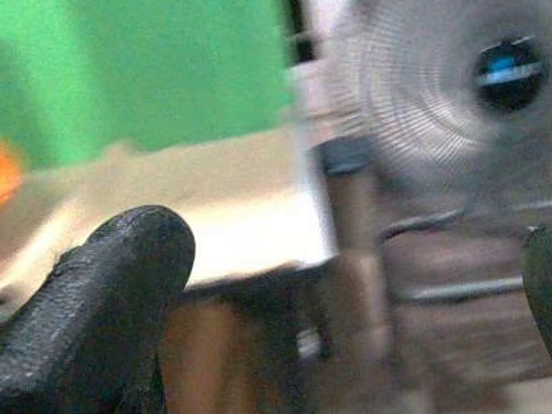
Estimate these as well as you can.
lens-to-point (168, 234) distance ... 9.5 centimeters.
lens-to-point (305, 274) distance ... 42.6 centimeters.
depth to point (387, 89) ... 71.2 centimeters.
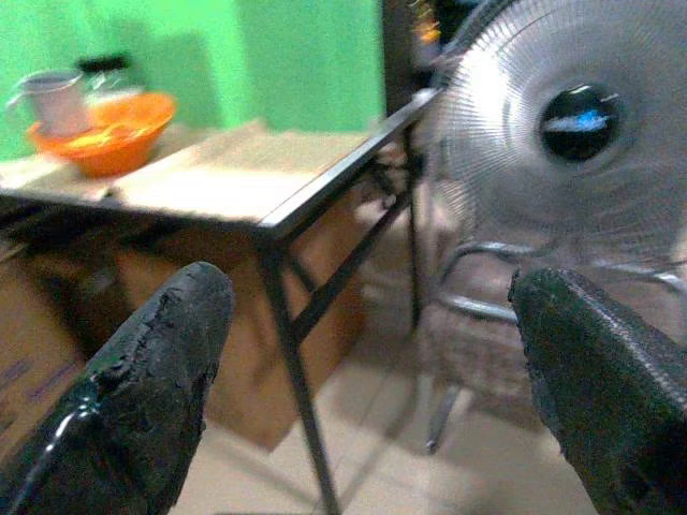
lens-to-point (173, 365) distance ... 7.1 centimeters.
lens-to-point (572, 361) distance ... 7.6 centimeters.
depth to point (201, 297) ... 8.3 centimeters.
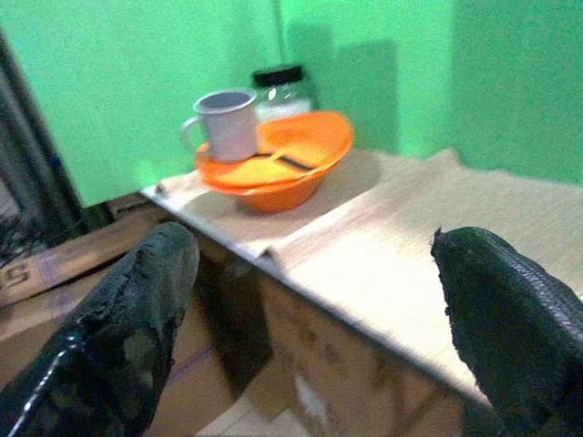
lens-to-point (424, 179) distance ... 47.0 centimeters.
lens-to-point (359, 252) distance ... 37.2 centimeters.
depth to point (224, 309) ... 90.9 centimeters.
